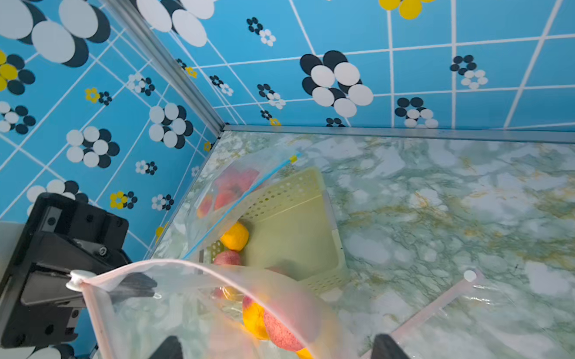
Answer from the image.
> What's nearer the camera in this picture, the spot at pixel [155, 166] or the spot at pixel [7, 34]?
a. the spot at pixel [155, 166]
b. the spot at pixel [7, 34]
b
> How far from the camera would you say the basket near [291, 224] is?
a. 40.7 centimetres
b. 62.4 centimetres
b
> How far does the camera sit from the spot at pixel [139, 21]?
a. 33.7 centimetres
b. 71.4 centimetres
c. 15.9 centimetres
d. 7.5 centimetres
b
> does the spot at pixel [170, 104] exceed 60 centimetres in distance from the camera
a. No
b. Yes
b
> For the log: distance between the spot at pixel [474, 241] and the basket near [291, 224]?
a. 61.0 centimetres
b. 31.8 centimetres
b
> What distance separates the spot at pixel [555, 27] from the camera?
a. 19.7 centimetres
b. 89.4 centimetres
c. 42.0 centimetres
c
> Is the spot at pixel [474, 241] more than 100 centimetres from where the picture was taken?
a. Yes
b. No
b
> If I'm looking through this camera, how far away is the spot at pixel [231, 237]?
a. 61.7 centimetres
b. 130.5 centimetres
a
